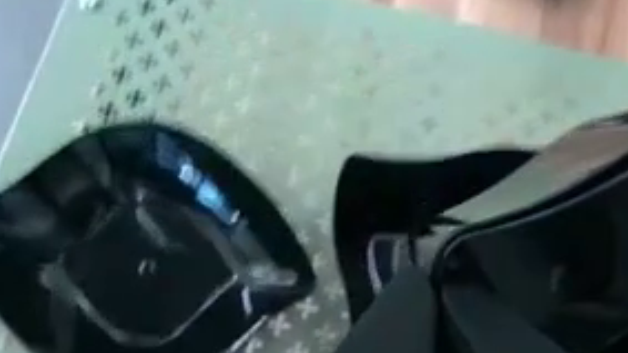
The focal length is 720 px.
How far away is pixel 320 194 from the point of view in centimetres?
26.7

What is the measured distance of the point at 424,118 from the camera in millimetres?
281

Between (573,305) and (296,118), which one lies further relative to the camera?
(296,118)

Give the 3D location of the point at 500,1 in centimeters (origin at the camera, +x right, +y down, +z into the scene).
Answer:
(12.9, -12.1, 48.8)

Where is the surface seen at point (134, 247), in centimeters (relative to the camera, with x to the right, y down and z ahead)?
(-5.7, 2.3, 23.7)

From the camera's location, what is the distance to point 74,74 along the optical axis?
0.28m

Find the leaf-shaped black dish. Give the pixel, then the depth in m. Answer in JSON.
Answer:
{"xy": [134, 263], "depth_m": 0.235}

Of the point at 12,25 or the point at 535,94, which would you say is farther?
the point at 12,25

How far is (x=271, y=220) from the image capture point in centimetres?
23.7

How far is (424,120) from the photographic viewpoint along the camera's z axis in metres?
0.28

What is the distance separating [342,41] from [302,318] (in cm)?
11.4

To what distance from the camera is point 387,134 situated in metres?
0.28

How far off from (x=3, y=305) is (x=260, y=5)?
5.88 inches

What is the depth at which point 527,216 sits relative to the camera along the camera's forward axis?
11.0 cm

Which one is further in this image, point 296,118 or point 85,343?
point 296,118

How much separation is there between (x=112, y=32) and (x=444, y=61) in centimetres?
13.2

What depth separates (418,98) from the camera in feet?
0.93
